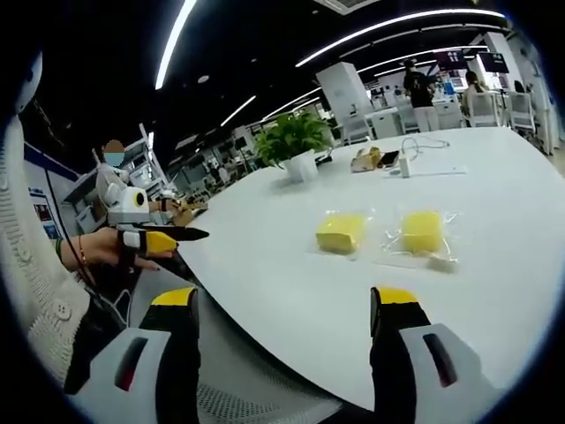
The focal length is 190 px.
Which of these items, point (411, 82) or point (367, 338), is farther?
point (411, 82)

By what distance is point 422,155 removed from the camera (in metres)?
0.549

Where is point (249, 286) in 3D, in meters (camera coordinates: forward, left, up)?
(0.377, 0.075, -0.169)

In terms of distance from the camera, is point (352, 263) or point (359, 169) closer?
point (352, 263)

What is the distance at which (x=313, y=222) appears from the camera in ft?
1.663

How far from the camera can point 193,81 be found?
2777 mm

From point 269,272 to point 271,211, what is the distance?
357 mm

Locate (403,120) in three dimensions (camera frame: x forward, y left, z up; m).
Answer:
(2.375, -1.990, 1.480)

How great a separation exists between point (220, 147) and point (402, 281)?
6.210m

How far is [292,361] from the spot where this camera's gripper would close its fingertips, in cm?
16.2

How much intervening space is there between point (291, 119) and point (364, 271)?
719 millimetres

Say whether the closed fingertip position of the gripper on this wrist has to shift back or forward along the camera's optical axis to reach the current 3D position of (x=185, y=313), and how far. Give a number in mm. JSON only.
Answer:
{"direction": "back", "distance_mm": 56}

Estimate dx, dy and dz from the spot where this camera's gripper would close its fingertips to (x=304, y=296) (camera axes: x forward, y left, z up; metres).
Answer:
(0.167, -0.024, -0.094)

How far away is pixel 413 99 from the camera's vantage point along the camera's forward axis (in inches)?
72.86

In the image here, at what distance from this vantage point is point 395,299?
8.1cm

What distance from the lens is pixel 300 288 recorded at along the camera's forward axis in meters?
0.316

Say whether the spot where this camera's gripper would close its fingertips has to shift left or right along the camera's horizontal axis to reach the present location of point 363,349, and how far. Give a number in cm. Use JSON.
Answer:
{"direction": "right", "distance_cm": 8.7}

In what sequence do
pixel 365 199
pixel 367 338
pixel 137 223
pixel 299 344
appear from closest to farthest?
1. pixel 367 338
2. pixel 299 344
3. pixel 137 223
4. pixel 365 199

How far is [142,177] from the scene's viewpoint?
6.236 feet

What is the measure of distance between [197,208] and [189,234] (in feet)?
3.949

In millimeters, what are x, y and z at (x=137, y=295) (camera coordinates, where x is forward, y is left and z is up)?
(215, 246, -145)

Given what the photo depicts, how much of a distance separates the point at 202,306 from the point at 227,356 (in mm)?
165

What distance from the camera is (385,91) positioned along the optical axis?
166.30 inches

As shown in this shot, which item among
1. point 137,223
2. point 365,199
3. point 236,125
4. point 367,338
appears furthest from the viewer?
point 236,125

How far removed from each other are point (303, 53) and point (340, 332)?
16.350ft

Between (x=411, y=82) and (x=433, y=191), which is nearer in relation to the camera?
(x=433, y=191)

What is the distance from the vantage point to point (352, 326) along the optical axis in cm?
20.4
